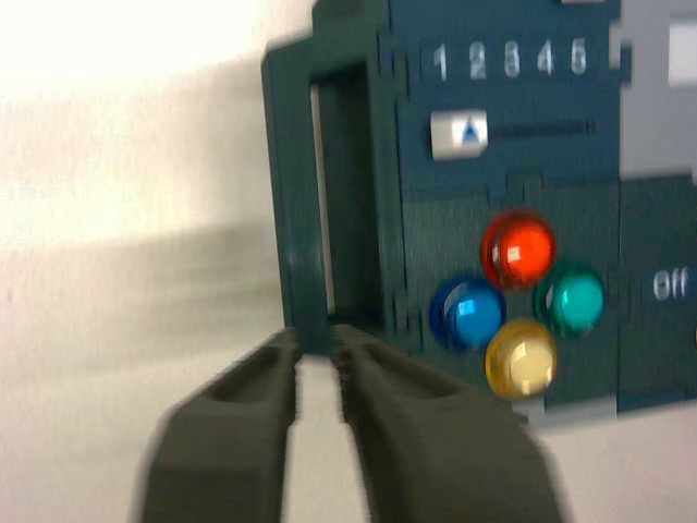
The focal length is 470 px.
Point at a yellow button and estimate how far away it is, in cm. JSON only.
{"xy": [522, 348], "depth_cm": 19.4}
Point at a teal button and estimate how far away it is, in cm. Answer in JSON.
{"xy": [576, 307], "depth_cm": 19.5}
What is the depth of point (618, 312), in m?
0.211
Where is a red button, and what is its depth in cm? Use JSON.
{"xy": [518, 240], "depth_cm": 18.7}
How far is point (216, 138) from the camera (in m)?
0.255
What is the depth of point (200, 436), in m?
0.075
